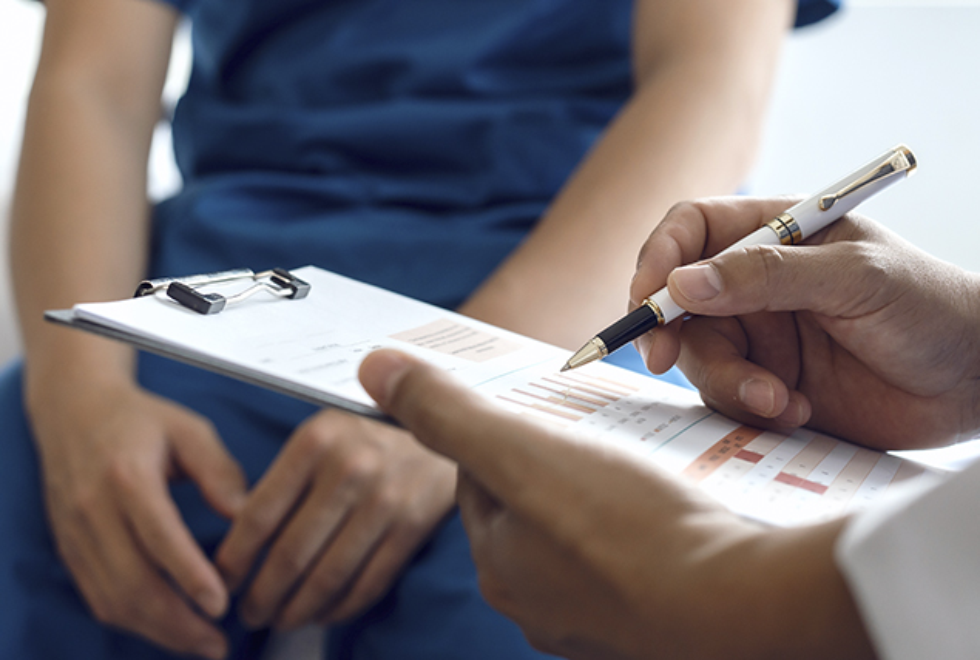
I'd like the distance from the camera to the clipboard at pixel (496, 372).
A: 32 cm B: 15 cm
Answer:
A
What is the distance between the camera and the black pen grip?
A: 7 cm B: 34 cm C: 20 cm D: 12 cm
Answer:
B
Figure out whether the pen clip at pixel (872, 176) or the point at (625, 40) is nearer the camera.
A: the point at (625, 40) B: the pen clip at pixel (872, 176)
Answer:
B
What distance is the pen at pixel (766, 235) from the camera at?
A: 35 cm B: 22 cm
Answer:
A
